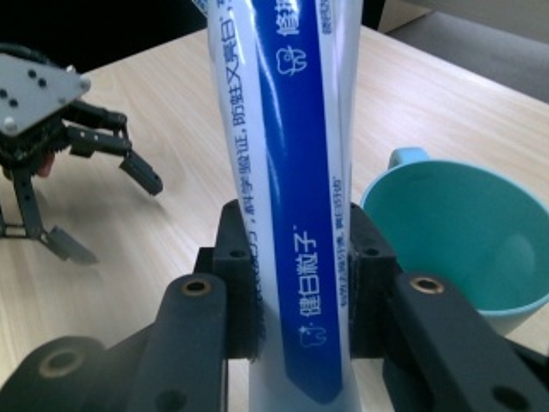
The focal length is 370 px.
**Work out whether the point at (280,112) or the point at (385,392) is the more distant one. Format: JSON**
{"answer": "point at (385,392)"}

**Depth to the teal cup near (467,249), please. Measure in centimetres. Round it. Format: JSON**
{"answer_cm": 22}

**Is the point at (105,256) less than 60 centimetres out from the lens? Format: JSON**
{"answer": true}

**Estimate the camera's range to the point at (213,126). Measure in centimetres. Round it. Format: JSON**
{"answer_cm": 40}

